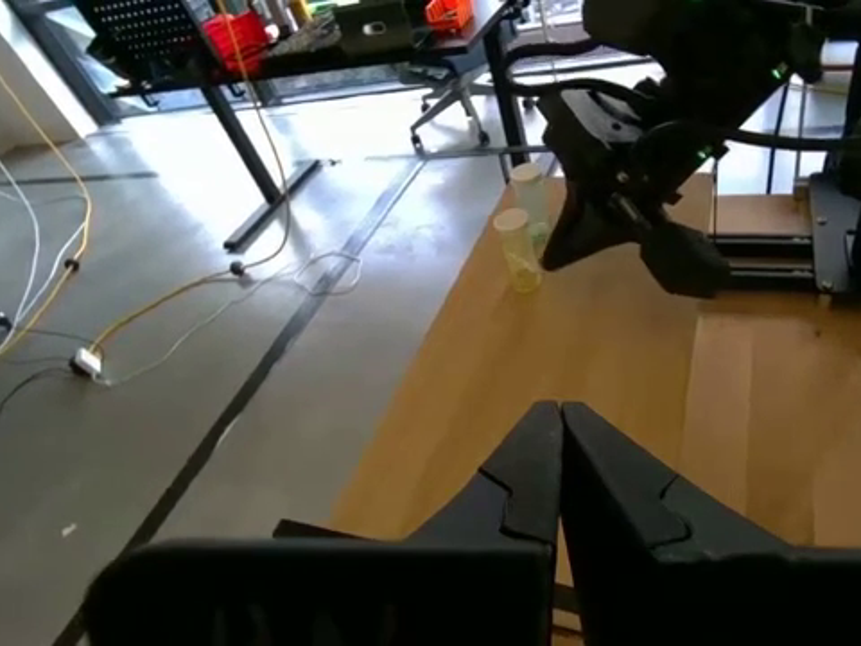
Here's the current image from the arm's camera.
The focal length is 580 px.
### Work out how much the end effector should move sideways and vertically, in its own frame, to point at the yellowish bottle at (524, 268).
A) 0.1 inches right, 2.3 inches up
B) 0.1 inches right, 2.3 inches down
B)

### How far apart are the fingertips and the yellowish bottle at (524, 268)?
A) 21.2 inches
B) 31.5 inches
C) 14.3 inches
C)

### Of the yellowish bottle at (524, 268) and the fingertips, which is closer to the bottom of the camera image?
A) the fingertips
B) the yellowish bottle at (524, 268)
A)

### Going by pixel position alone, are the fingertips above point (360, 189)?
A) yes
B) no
B)

